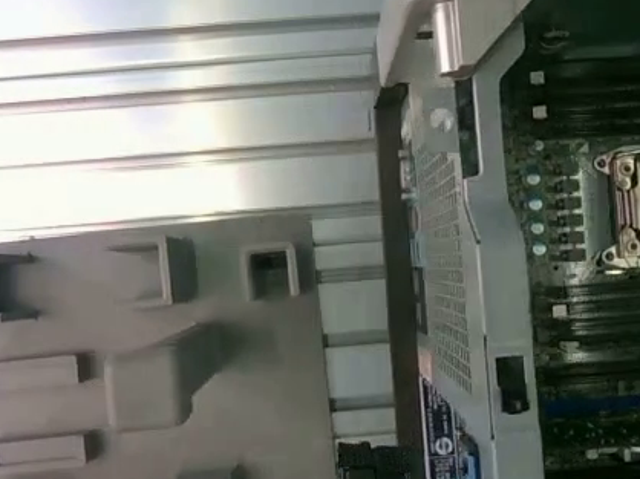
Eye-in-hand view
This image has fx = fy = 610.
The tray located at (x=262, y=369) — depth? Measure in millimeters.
366mm.

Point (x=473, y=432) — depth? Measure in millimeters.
230mm.

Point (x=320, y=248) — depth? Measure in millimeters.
376mm.

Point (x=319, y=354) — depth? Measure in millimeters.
367mm.

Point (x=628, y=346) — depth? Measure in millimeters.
353mm.

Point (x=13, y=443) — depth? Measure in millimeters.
355mm.

